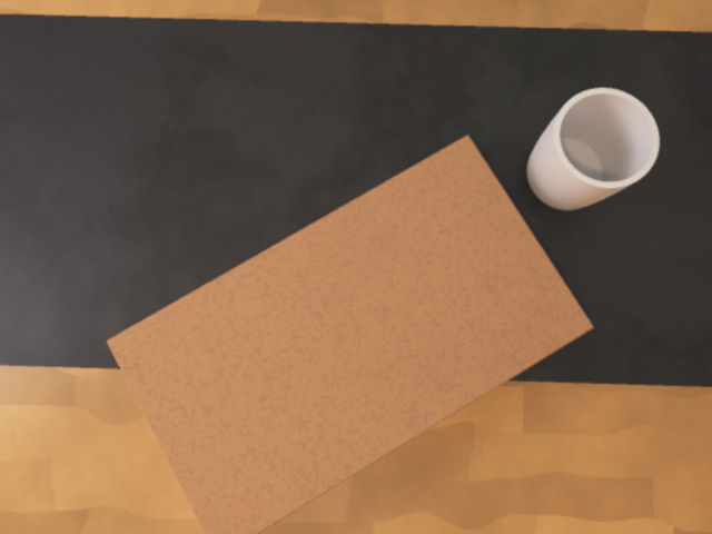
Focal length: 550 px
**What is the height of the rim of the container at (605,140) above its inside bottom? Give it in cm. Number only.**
5.6

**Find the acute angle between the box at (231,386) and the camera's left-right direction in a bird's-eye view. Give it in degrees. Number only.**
30

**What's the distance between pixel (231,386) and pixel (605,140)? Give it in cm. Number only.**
26.9

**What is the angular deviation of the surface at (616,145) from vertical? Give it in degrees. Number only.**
4

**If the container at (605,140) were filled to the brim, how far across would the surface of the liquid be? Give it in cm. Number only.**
5.1

